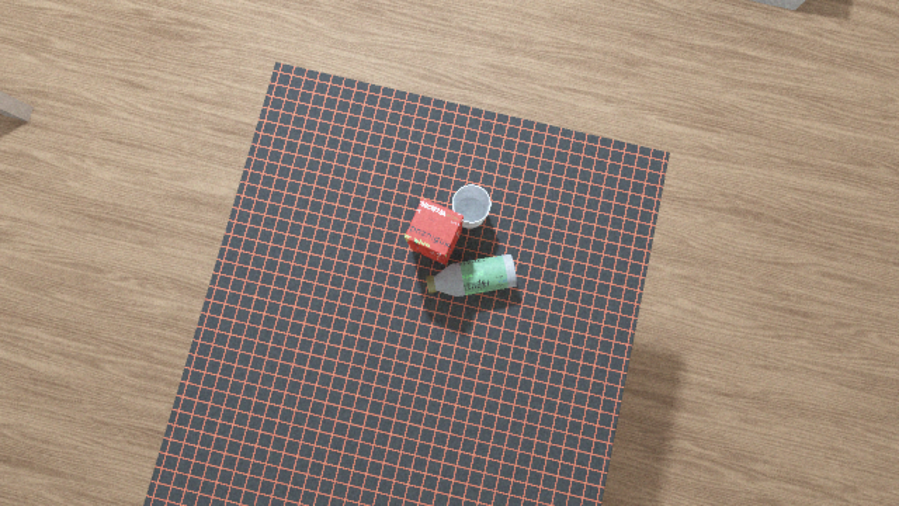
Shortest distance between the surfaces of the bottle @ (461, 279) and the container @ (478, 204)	5.9 cm
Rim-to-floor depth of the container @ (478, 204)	7.1 cm
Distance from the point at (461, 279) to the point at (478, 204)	15.2 cm
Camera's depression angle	83 degrees
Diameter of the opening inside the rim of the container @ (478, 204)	6.2 cm
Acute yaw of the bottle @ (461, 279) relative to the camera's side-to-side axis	10 degrees
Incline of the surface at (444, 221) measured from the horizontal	0 degrees
